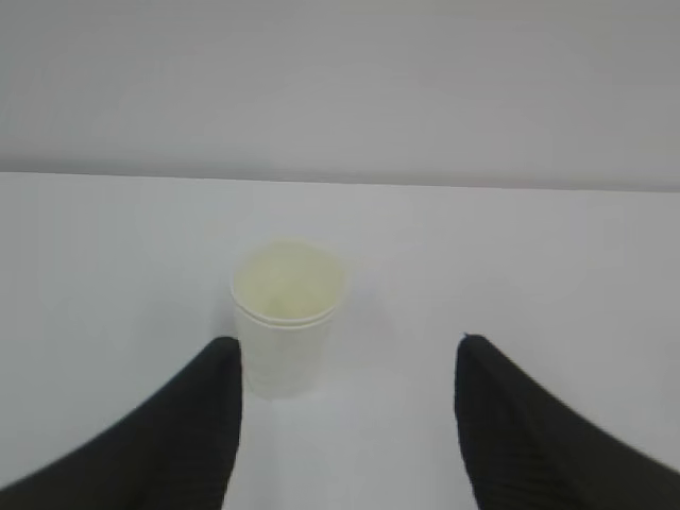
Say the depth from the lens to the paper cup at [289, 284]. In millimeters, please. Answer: 344 millimeters from the camera.
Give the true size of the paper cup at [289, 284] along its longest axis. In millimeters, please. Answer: It's about 100 millimeters long.
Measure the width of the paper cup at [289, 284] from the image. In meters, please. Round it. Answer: Around 0.06 meters, I'd say.
